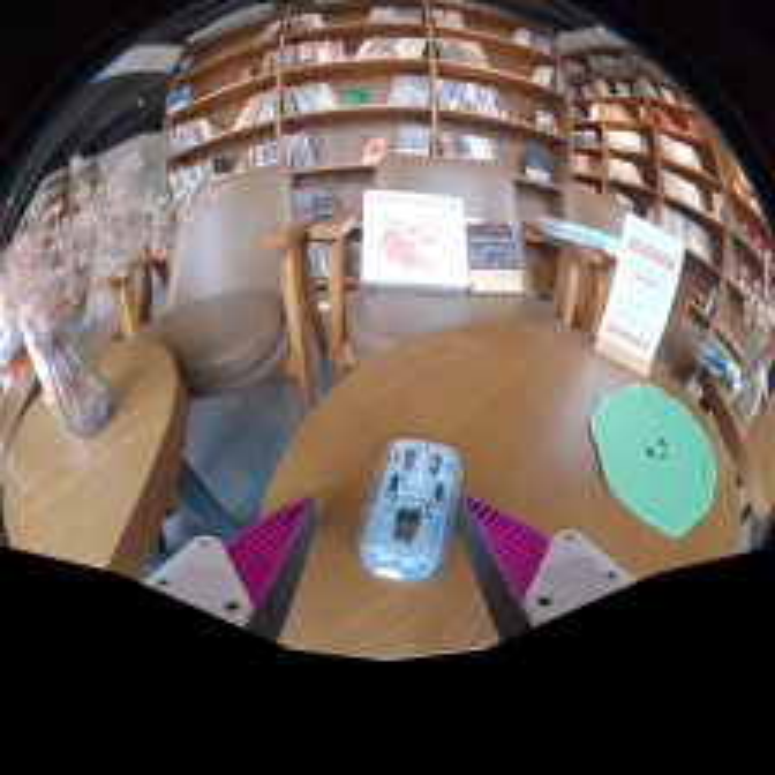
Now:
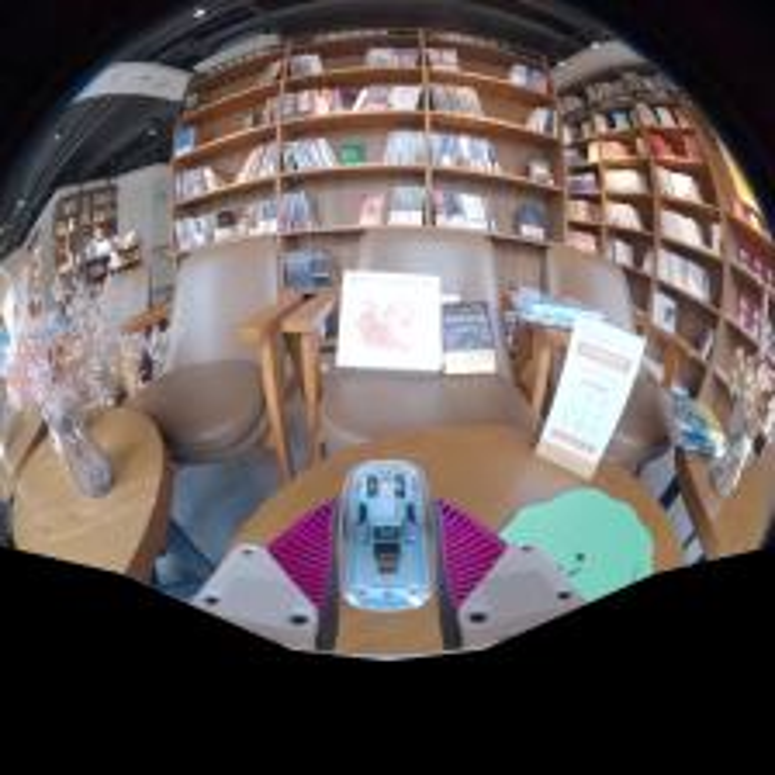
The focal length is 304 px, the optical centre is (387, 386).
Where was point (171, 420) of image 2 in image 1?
[181, 347]
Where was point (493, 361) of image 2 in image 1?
[518, 281]
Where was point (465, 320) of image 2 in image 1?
[489, 240]
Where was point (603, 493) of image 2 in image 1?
[660, 389]
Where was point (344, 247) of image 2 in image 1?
[346, 185]
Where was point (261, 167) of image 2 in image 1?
[260, 112]
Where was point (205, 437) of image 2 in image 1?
[222, 360]
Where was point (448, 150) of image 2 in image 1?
[454, 95]
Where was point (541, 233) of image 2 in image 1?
[546, 177]
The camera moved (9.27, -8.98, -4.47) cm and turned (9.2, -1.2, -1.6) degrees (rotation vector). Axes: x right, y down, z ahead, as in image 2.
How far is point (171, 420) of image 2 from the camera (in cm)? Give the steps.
In image 1: (181, 347)
Lens distortion: too large to triangulate
Depth by eye ≈ 62.6 cm
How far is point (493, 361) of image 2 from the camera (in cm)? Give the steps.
In image 1: (518, 281)
Lens distortion: too large to triangulate
Depth by eye ≈ 84.4 cm
